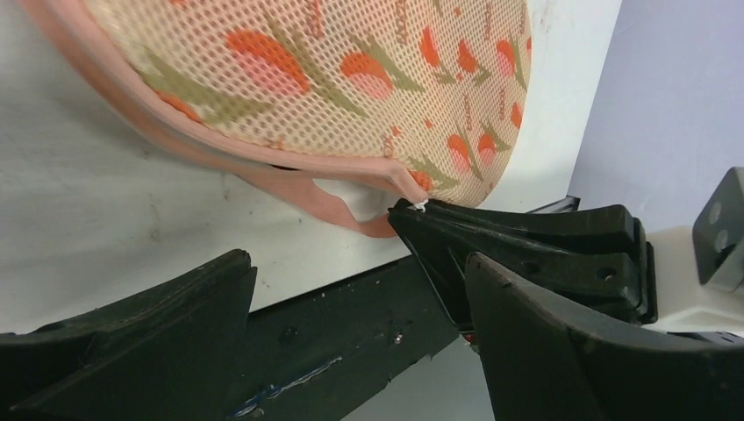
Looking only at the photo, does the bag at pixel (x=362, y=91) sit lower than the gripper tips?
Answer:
no
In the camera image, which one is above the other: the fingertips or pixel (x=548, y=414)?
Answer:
the fingertips
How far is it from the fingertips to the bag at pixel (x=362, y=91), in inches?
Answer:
2.8 inches
